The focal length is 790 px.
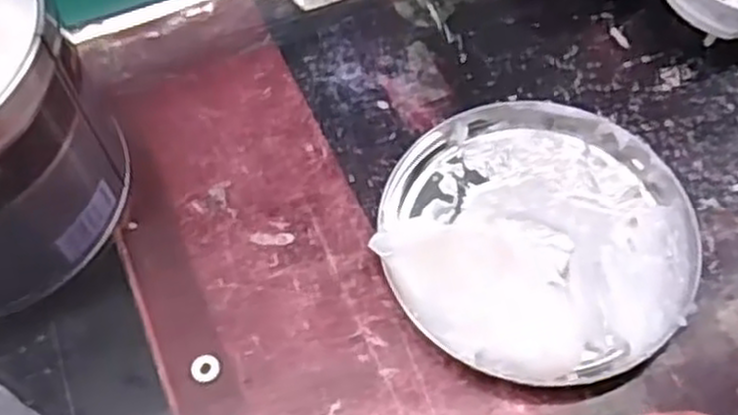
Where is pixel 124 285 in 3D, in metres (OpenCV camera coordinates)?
(-0.102, 0.033, 0.329)

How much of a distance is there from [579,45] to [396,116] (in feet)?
0.329

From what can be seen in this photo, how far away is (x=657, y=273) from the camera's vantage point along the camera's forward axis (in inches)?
12.71

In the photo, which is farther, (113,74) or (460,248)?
(113,74)

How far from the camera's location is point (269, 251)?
0.336m

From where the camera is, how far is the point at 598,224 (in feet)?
1.102

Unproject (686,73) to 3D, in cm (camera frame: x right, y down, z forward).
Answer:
(15.4, -6.5, 38.1)

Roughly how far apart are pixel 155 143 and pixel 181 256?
0.202 ft

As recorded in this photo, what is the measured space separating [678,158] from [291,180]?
0.573 feet

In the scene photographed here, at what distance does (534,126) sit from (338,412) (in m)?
0.159

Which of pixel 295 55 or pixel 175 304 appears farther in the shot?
pixel 295 55

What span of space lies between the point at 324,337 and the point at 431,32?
16.8 cm

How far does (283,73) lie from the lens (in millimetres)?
385

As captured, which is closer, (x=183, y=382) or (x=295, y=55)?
(x=183, y=382)

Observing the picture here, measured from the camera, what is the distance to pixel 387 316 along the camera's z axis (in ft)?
1.051

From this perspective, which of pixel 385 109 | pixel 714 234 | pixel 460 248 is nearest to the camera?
pixel 460 248

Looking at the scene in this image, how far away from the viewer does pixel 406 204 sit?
0.344 metres

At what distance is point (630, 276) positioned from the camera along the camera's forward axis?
12.68 inches

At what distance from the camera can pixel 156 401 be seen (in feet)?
0.996

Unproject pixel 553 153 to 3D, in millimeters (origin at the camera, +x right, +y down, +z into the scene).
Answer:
(84, -25, 359)

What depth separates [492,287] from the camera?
304mm

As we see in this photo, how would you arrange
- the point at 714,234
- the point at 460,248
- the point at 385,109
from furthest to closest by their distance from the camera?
the point at 385,109
the point at 714,234
the point at 460,248
